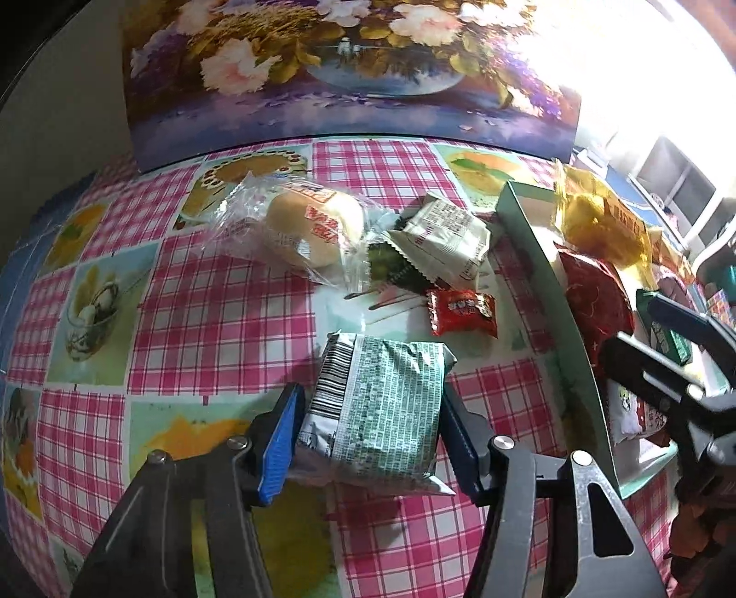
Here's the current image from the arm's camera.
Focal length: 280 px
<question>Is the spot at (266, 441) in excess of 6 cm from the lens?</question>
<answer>yep</answer>
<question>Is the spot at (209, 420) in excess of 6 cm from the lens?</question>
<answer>yep</answer>
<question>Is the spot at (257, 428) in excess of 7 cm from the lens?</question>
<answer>yep</answer>
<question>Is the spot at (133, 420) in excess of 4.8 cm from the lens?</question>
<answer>yep</answer>
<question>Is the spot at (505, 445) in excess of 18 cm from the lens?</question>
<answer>nope</answer>
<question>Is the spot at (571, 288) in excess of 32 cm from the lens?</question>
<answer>nope</answer>
